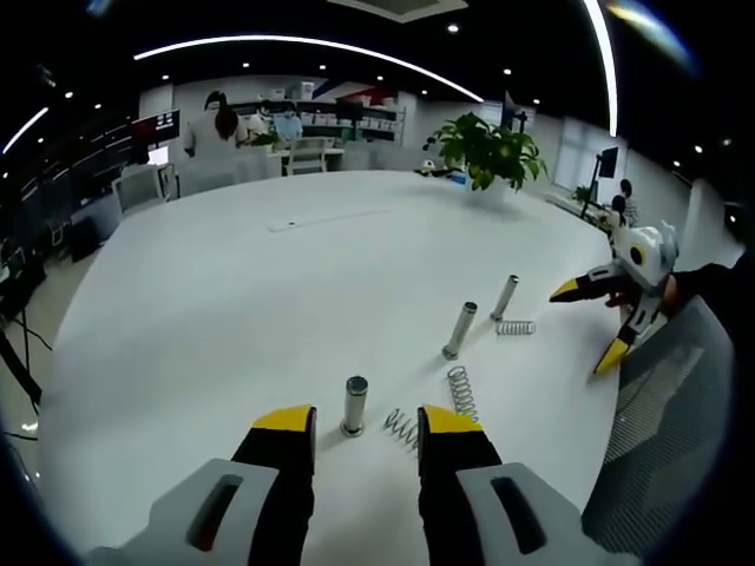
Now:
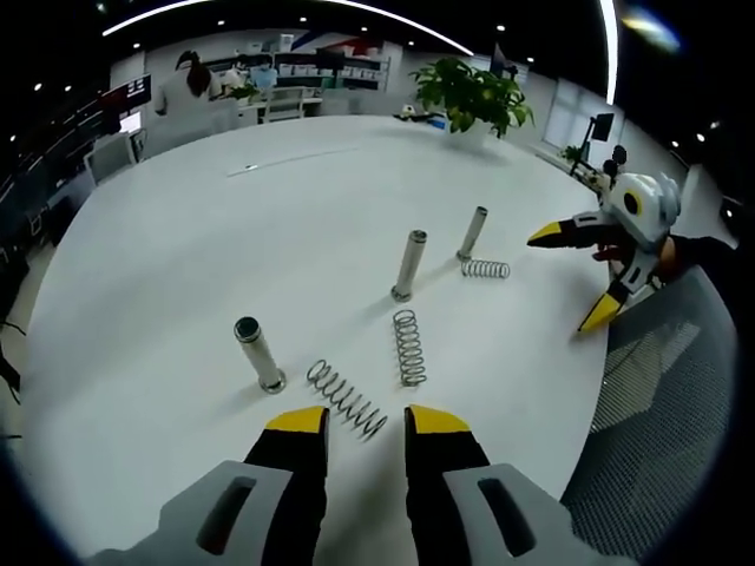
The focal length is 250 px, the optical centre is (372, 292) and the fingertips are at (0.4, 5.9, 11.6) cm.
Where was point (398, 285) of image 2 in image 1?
[449, 346]
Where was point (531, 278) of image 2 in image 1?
[553, 331]
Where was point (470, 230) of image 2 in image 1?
[502, 295]
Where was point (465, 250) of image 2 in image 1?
[498, 312]
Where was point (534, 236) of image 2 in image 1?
[555, 293]
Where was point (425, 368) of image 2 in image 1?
[476, 411]
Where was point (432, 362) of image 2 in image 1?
[481, 407]
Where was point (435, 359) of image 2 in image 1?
[483, 404]
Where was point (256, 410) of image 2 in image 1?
[336, 451]
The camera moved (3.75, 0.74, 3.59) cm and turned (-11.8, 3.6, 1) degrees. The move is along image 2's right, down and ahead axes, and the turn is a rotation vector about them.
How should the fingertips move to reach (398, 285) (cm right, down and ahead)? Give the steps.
In image 1: (449, 346)
Lens distortion: too large to triangulate
Depth by eye ≈ 18.9 cm
Right of the camera = (x - centre x) × depth / focal length = (398 - 372) × 18.9 / 250 = 2.0 cm
Down from the camera = (y - centre y) × depth / focal length = (285 - 292) × 18.9 / 250 = -0.5 cm
Offset = (right, down, depth) - fingertips = (2.0, -0.5, 18.9) - (0.4, 5.9, 11.6) = (1.6, -6.4, 7.3) cm
Would the fingertips close on that exact spot? no
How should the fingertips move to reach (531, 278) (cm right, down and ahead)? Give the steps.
In image 1: (553, 331)
Lens distortion: too large to triangulate
Depth by eye ≈ 24.1 cm
Right of the camera ≈ 18.0 cm
Down from the camera ≈ -1.6 cm
Offset = (right, down, depth) - fingertips = (18.0, -1.6, 24.1) - (0.4, 5.9, 11.6) = (17.6, -7.5, 12.5) cm
Would the fingertips close on that exact spot? no
